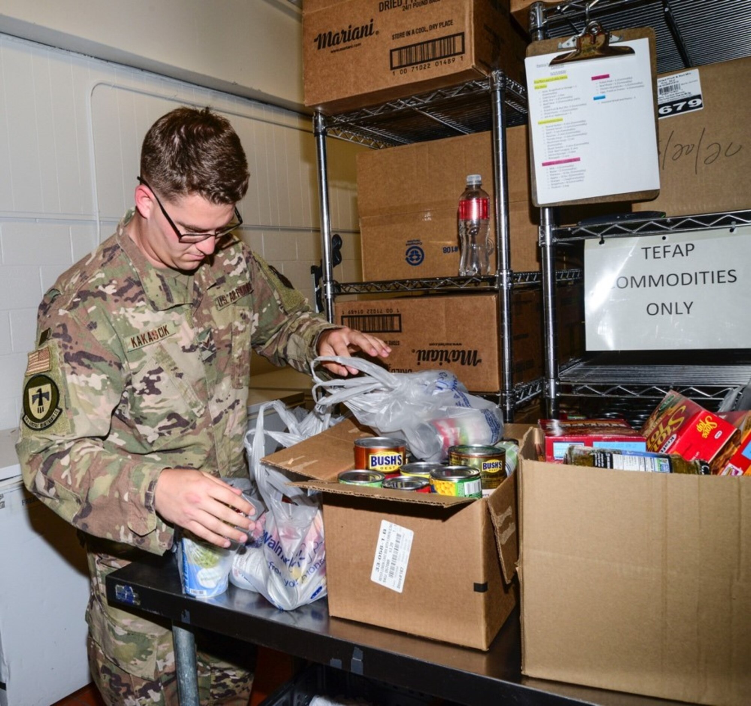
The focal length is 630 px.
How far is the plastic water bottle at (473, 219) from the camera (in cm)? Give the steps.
Opposite edges: (473, 174), (474, 277)
Real size ≈ 29.5 cm
Size in the image = √((474 − 473)² + (277 − 174)²) = 103 px
Depth = focal length × real size / size in the image = 630 × 29.5 / 103 = 180.4 cm
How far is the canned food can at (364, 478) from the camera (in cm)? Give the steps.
Opposite edges: (338, 475), (384, 479)
Real size ≈ 7.5 cm
Size in the image = √((384 − 338)² + (479 − 475)²) = 46 px
Depth = focal length × real size / size in the image = 630 × 7.5 / 46 = 102.7 cm
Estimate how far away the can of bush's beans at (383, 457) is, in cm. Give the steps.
Opposite edges: (354, 455), (406, 455)
Real size ≈ 8.9 cm
Size in the image = 406 − 354 = 52 px
Depth = focal length × real size / size in the image = 630 × 8.9 / 52 = 107.8 cm
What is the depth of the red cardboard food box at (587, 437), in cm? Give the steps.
Opposite edges: (542, 440), (645, 439)
Real size ≈ 16.8 cm
Size in the image = √((645 − 542)² + (440 − 439)²) = 103 px
Depth = focal length × real size / size in the image = 630 × 16.8 / 103 = 102.8 cm
